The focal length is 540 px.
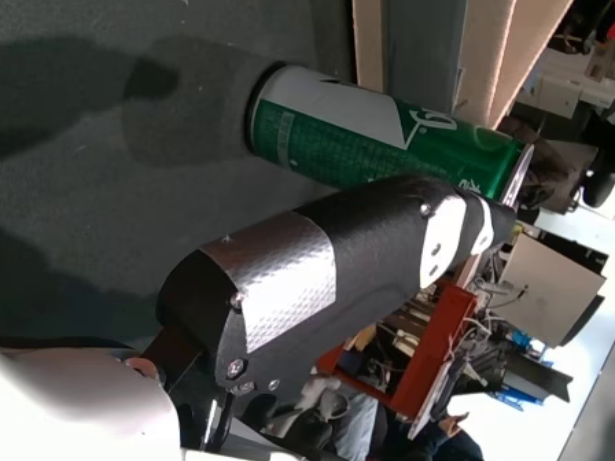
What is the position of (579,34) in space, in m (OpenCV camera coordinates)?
(0.913, -0.654, 1.843)

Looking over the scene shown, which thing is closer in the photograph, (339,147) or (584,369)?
(339,147)

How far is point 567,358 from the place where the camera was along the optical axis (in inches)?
204.96

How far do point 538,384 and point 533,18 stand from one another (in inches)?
77.11

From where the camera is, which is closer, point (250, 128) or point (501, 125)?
point (250, 128)

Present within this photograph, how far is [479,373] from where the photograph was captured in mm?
1868

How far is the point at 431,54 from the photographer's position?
12.20 inches

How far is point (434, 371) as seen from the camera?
58.89 inches

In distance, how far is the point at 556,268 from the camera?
1.886m

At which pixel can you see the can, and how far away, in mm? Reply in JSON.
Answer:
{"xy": [378, 133], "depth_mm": 240}

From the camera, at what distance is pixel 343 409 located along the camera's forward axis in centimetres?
190.9

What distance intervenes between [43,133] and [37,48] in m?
0.025

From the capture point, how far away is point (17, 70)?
0.155 m

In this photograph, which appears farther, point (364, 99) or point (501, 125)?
point (501, 125)

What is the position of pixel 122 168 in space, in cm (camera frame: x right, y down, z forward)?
(-7.0, -2.3, 20.7)

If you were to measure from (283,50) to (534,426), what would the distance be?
573.0 cm

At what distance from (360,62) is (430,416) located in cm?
151.9

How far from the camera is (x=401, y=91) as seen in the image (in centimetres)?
34.8
